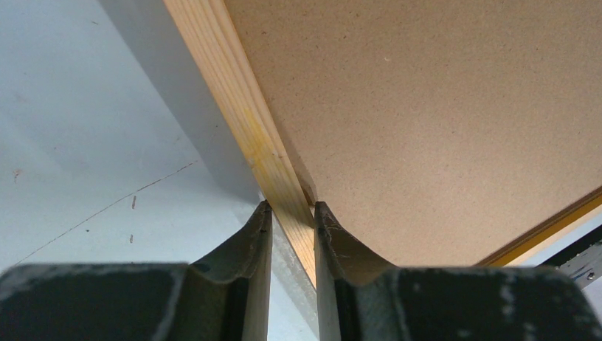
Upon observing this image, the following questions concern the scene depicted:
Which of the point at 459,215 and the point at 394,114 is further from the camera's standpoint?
the point at 459,215

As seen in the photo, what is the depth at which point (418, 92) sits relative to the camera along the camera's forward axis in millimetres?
146

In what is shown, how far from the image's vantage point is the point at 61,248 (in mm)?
125

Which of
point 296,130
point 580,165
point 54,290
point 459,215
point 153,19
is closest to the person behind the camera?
point 54,290

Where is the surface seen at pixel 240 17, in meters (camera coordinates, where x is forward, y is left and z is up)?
(0.104, 0.020, 0.051)

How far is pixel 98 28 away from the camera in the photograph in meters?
0.09

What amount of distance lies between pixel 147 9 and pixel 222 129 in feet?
0.15

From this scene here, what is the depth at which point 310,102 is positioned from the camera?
0.13 metres

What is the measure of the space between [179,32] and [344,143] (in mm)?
81

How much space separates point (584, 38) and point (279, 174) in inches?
7.17

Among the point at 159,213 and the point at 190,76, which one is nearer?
the point at 190,76

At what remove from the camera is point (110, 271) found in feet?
0.11

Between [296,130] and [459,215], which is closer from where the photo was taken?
[296,130]

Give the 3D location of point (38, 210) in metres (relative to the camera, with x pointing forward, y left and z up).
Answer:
(0.114, 0.096, -0.015)

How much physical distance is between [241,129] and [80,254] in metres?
0.09

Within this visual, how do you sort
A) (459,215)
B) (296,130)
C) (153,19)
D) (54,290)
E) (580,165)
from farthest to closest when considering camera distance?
1. (580,165)
2. (459,215)
3. (296,130)
4. (153,19)
5. (54,290)

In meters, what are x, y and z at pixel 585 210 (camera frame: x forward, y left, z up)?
(0.276, -0.248, -0.035)

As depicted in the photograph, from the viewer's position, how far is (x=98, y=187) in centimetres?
11.8

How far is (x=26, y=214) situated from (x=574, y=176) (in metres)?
0.34

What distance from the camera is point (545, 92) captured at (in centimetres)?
18.2

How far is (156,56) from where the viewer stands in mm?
104

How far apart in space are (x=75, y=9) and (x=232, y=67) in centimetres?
4.7

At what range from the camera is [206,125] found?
0.403ft
